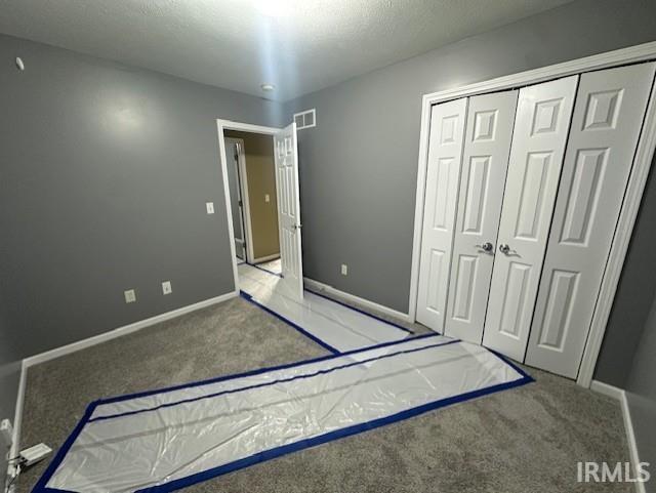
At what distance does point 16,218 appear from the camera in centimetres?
193

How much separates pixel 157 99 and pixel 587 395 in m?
4.18

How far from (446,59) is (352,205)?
148 centimetres

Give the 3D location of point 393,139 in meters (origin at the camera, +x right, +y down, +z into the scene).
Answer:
(0.61, -1.00, 2.43)

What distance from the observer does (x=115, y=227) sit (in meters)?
2.38

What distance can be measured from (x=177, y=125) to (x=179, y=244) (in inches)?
47.9

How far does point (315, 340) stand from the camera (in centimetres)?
236

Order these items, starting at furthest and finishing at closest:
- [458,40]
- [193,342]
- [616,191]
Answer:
[193,342] → [458,40] → [616,191]

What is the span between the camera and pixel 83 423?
1562mm

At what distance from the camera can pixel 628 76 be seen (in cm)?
143

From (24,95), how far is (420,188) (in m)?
3.12

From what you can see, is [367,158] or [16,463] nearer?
[16,463]

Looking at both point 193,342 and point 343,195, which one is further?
point 343,195

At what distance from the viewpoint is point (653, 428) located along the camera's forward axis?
1.21m

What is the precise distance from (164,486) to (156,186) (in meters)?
2.37

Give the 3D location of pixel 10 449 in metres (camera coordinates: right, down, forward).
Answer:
(-1.64, 1.05, 1.34)

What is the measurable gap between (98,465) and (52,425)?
53 centimetres

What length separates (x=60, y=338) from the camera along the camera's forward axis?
220cm

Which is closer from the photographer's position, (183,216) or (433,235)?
(433,235)

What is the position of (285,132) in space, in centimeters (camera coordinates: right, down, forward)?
(-50, -134, 306)

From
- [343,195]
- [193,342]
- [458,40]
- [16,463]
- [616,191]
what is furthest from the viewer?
[343,195]

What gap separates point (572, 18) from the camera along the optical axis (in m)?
1.53

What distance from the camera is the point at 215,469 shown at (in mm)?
1299
